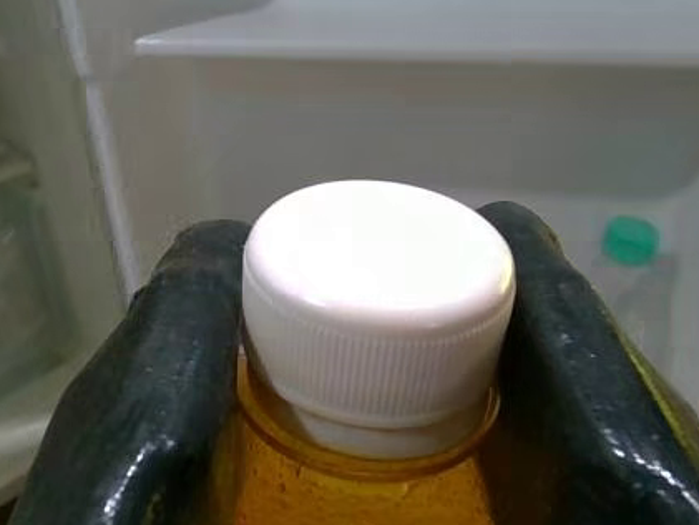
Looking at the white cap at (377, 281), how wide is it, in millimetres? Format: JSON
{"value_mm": 27}

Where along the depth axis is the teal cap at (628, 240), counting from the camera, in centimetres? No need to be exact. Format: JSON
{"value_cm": 35}

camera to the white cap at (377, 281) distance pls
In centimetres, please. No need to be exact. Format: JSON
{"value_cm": 7}

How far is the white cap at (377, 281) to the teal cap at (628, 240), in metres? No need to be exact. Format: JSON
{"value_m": 0.32}

